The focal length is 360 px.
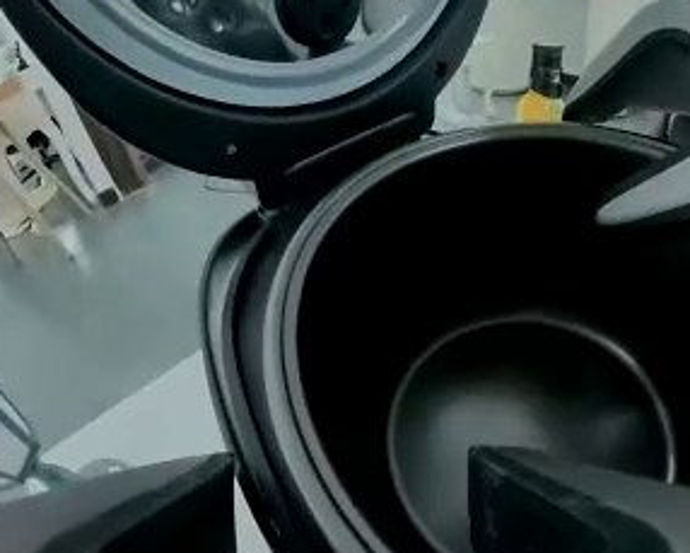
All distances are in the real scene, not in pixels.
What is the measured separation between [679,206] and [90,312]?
5.592 ft

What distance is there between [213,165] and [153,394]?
11.19 inches

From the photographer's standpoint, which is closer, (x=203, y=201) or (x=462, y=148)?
(x=462, y=148)

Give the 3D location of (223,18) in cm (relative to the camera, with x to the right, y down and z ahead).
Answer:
(-5.0, -10.5, 12.6)

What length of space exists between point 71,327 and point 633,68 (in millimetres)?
1752

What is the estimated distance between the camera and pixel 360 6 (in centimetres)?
16.0

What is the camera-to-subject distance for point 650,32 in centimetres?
13.4

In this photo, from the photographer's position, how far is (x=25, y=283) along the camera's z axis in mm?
1540

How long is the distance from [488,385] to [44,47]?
0.261 metres

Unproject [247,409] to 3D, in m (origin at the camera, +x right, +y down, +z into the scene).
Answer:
(-0.031, 0.042, 0.109)

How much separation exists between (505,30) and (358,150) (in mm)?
2398

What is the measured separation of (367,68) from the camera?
17.9 cm

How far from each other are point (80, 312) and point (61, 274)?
37.7cm

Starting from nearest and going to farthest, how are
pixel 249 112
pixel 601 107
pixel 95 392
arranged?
pixel 249 112
pixel 601 107
pixel 95 392

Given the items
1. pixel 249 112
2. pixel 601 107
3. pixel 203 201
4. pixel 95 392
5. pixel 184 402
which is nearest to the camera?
pixel 249 112

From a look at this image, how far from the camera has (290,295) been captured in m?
0.127

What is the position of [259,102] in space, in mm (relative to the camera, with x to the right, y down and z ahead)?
(-38, -77, 151)

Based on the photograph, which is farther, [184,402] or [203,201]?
[203,201]

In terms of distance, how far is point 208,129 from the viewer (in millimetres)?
138

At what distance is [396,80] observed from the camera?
189 millimetres

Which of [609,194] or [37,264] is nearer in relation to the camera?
[609,194]

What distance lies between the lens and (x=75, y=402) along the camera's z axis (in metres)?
1.071

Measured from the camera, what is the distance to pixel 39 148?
1.661m
